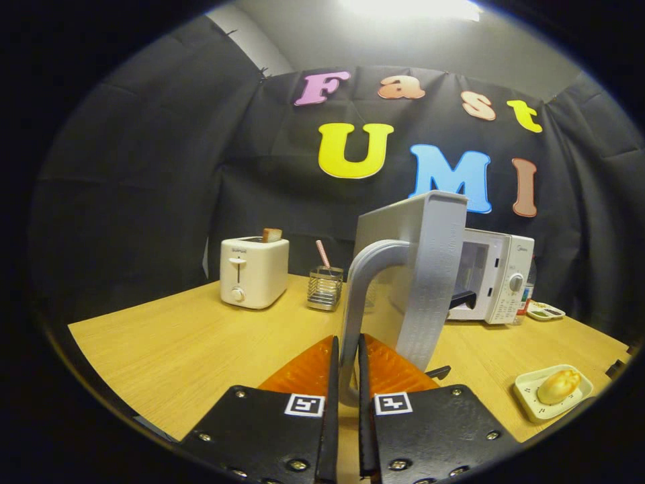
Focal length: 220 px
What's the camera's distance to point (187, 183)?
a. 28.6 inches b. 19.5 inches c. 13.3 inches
a
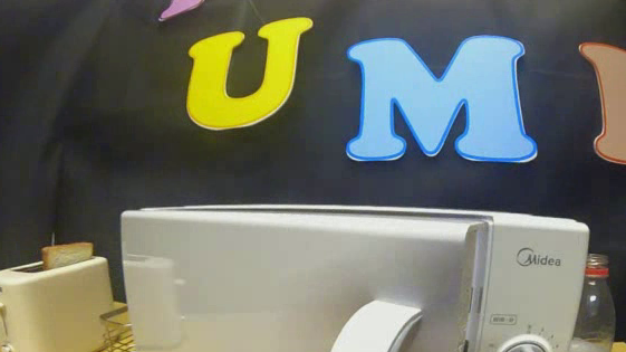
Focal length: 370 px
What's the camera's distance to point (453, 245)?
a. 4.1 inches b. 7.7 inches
a
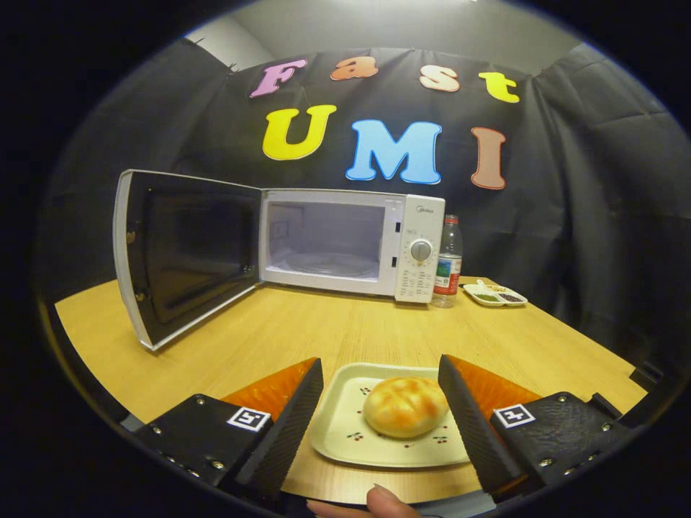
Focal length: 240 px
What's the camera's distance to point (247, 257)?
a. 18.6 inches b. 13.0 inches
a
